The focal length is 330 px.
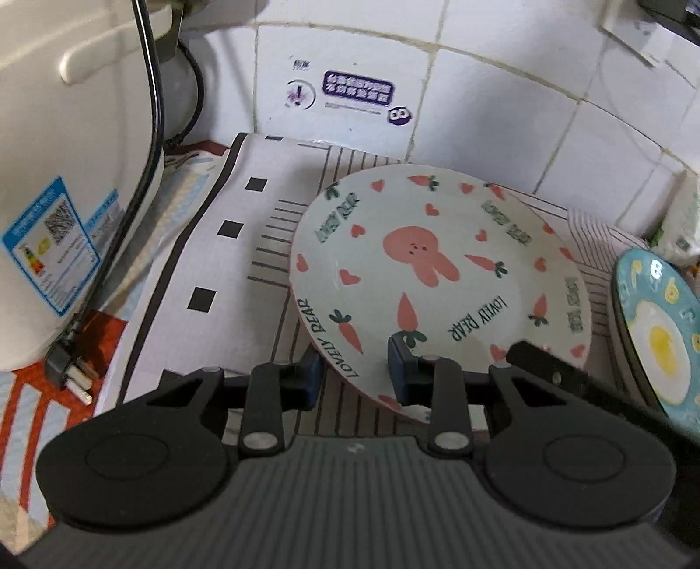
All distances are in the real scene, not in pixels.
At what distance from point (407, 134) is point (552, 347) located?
0.225 m

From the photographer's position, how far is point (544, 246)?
20.7 cm

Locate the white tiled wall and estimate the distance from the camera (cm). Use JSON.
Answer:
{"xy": [481, 110], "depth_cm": 26.0}

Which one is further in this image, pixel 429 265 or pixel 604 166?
pixel 604 166

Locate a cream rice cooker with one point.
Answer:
(66, 175)

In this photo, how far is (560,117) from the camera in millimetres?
247

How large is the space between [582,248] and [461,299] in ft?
0.599

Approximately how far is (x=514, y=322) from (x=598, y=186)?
0.251 metres

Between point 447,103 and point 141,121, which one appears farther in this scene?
point 447,103

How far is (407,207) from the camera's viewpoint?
24.1 cm

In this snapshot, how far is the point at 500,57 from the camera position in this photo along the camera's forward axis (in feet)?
0.711

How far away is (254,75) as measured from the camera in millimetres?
251

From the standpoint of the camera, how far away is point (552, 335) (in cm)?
17.8

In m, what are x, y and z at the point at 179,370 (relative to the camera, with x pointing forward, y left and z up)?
(0.153, 0.094, -0.055)

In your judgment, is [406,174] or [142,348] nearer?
[142,348]

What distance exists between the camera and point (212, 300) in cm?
18.4

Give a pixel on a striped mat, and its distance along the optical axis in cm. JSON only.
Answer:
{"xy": [210, 280], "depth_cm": 19.2}

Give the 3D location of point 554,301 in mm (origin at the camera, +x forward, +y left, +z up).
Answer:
(190, -136, -21)

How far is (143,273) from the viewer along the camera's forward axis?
187 mm

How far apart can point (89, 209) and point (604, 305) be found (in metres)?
0.390
